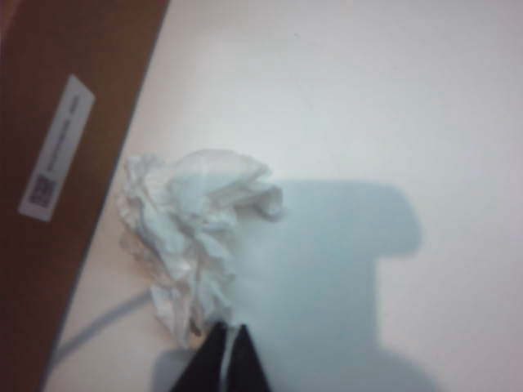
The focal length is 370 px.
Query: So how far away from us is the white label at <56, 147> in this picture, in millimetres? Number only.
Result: 110
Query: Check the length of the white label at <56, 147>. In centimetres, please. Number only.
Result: 4.3
